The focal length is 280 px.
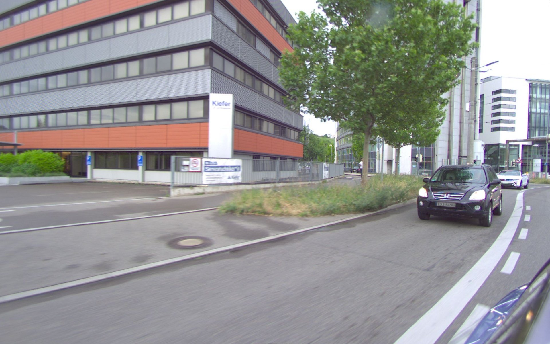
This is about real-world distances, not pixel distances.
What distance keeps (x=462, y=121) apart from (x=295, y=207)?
55.1 meters

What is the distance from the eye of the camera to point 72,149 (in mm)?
29112

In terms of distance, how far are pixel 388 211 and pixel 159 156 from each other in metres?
20.6

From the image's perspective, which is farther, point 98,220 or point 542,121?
point 542,121

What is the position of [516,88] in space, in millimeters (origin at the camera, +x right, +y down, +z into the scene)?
(60560, -18942, 70114)

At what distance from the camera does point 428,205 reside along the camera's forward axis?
7.94 m

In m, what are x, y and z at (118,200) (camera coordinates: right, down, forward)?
(-5.47, 1.09, 10.16)

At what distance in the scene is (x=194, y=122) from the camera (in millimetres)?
22237

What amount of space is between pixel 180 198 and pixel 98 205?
287 centimetres

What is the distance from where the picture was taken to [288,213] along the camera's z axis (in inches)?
338

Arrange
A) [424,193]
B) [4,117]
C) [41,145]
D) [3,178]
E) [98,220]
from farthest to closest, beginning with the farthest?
1. [4,117]
2. [41,145]
3. [3,178]
4. [424,193]
5. [98,220]

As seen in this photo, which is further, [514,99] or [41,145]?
[514,99]

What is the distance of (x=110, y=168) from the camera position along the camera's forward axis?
90.3 feet

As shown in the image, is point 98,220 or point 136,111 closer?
point 98,220

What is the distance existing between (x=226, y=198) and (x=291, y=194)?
2677 mm

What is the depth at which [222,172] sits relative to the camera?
45.2 ft

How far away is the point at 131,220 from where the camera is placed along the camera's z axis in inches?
287

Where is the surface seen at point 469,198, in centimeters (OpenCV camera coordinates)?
(518, 74, 744)

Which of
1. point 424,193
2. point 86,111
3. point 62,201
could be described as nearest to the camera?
point 424,193

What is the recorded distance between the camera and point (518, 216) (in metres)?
8.94

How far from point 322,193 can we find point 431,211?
4.04 meters

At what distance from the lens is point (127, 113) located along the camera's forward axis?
2614 centimetres

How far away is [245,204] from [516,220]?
8.03 meters
